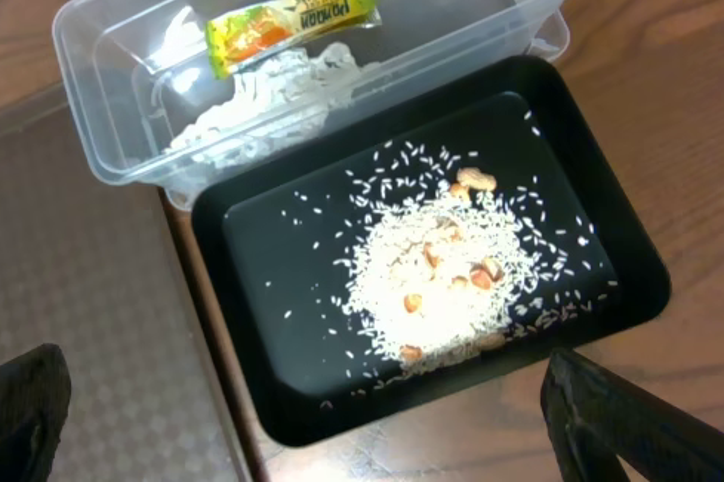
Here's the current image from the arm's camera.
The black tray — how wide is it in reality in centimetres? 28
How far from the camera would you say the snack wrapper is in centimetres? 37
How far does the black tray lie from the point of view of this shot in centimetres? 36
